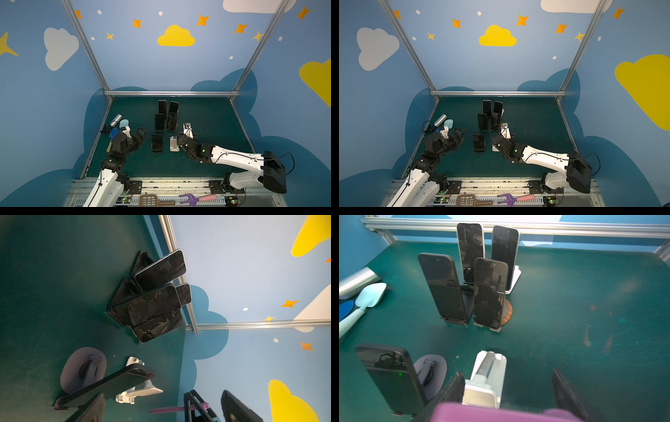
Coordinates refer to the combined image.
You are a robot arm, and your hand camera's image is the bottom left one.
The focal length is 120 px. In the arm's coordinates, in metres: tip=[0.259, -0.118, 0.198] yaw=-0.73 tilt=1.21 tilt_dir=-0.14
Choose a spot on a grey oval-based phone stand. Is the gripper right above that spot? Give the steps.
Grey oval-based phone stand: pixel (72, 371)
Where the gripper would land: (46, 371)
Gap right in the picture ≈ 0.033 m
Gap up in the picture ≈ -0.008 m
Picture right, in the arm's axes = (cos(yaw), sin(yaw)) = (cos(-0.73), sin(-0.73)) = (0.745, -0.667)
Picture up, in the arm's axes = (-sin(yaw), cos(yaw)) = (0.667, 0.745)
Move = gap right * picture right + gap up * picture up = 0.033 * (0.745, -0.667) + (-0.008) * (0.667, 0.745) = (0.019, -0.028) m
Goal = tip + move = (0.259, -0.118) + (0.019, -0.028) = (0.278, -0.146) m
Length of the move = sqrt(0.019^2 + (-0.028)^2) = 0.034 m
Lined up (within 0.02 m)? 0.034 >= 0.02, so no
